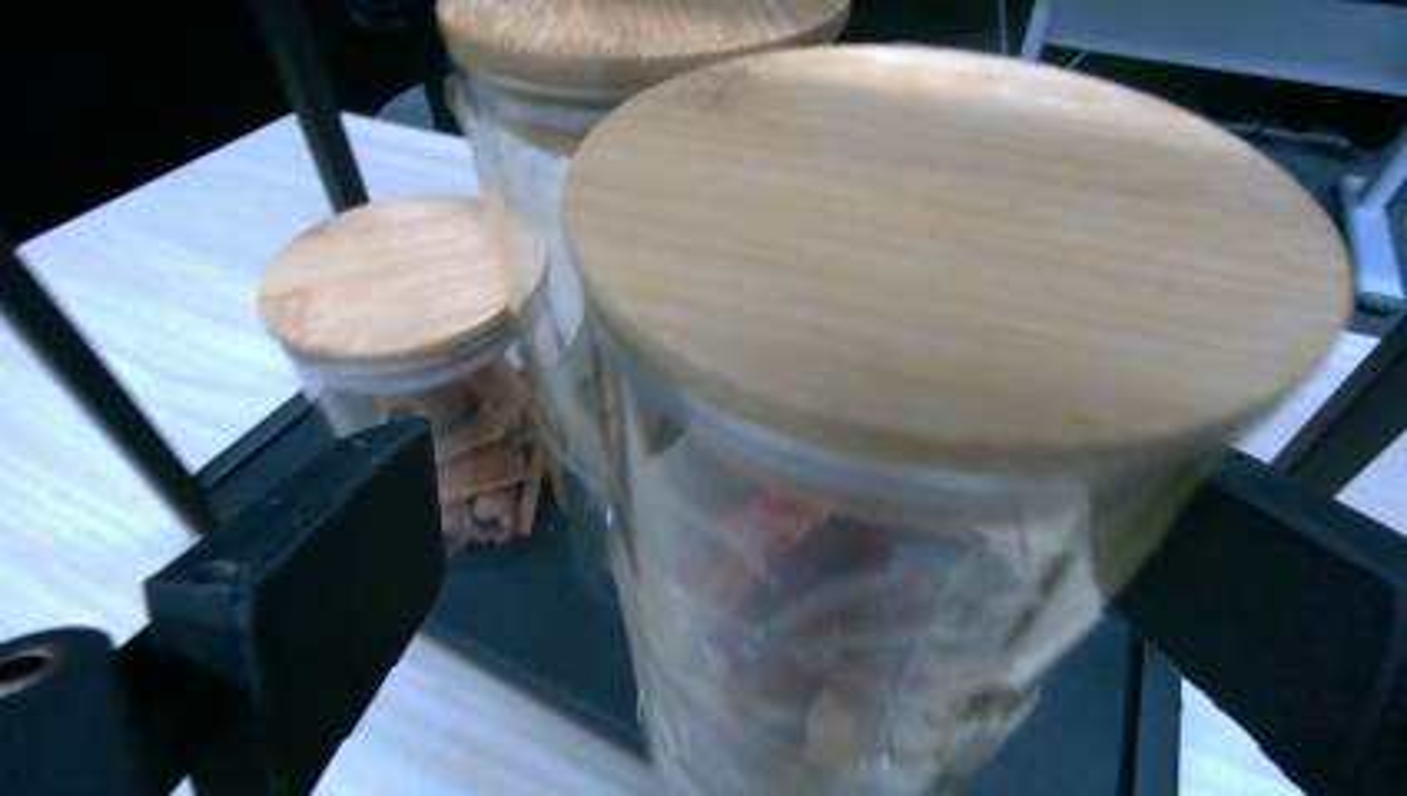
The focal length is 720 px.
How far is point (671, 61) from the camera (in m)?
0.097
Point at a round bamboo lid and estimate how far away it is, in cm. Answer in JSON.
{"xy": [612, 44], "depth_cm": 9.9}
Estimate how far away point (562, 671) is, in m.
0.196
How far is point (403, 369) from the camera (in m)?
0.159
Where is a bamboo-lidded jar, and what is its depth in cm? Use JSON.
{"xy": [555, 58], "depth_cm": 10.0}
